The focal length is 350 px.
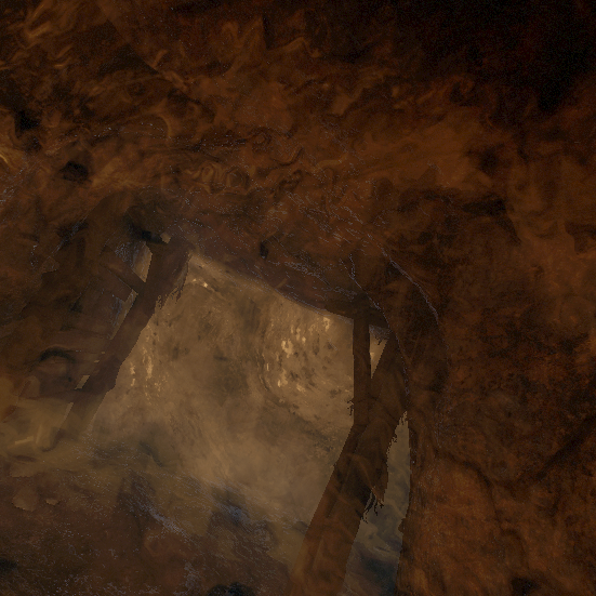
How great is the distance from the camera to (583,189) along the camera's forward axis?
2259 mm

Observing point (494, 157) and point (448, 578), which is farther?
point (448, 578)

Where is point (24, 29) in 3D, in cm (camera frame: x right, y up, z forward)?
(-192, 187, 248)

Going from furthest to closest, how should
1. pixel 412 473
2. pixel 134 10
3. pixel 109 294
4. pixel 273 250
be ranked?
pixel 109 294 → pixel 273 250 → pixel 412 473 → pixel 134 10

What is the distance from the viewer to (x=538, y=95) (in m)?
1.90

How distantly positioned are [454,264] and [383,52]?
1.92m

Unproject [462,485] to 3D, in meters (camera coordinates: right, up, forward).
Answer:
(1.43, -1.63, 2.96)

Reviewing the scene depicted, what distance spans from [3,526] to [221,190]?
4590 millimetres

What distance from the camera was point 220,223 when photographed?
546 centimetres

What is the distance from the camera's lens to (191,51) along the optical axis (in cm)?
252

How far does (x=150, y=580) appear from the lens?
3.92m

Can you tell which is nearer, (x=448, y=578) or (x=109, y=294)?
(x=448, y=578)

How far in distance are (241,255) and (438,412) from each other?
4.41 metres

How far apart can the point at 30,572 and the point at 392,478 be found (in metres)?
7.92

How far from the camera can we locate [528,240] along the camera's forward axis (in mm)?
2862

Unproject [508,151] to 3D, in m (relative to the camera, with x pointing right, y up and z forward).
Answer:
(1.32, 0.91, 2.25)

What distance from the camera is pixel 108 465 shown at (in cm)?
601

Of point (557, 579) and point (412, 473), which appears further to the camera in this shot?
point (412, 473)

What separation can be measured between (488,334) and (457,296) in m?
0.45

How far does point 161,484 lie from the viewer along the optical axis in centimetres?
620

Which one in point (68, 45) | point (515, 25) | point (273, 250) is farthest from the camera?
point (273, 250)

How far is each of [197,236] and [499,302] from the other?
5.39 metres

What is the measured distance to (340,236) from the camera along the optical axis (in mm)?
4146
